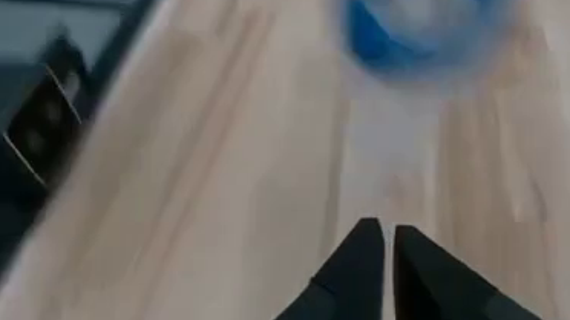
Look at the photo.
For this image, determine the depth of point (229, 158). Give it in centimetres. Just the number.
26.9

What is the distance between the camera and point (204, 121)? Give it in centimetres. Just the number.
28.6

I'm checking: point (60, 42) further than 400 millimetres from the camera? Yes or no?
no

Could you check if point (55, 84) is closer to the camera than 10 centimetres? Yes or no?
no

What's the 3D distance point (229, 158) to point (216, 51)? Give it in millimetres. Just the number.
90

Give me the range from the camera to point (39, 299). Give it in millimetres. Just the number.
224

